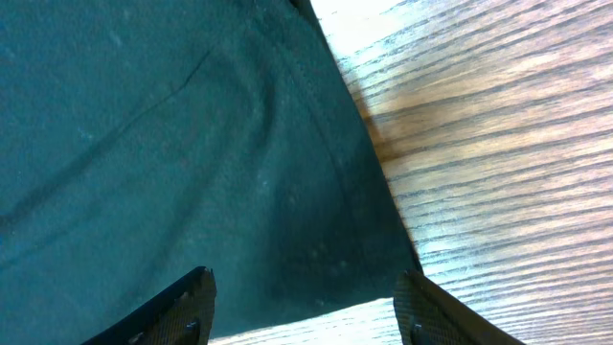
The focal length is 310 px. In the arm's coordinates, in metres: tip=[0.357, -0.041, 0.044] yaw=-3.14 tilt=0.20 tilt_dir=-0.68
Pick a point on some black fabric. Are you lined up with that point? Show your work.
Black fabric: pixel (188, 153)
Going straight down, the gripper lands at: (321, 213)
Offset right in the picture ≈ -0.065 m
Offset up in the picture ≈ 0.025 m
Picture right, in the arm's axes = (cos(yaw), sin(yaw)) = (cos(-3.14), sin(-3.14)) = (-1.000, -0.002)
Picture up, in the arm's axes = (-sin(yaw), cos(yaw)) = (0.002, -1.000)
Move = offset right * picture right + offset up * picture up = -0.065 * (-1.000, -0.002) + 0.025 * (0.002, -1.000) = (0.065, -0.025) m
Target = tip + move = (0.357, -0.041) + (0.065, -0.025) = (0.422, -0.066) m
Distance to move = sqrt(0.065^2 + (-0.025)^2) = 0.070 m
Lined up (within 0.02 m)? 0.070 >= 0.02, so no
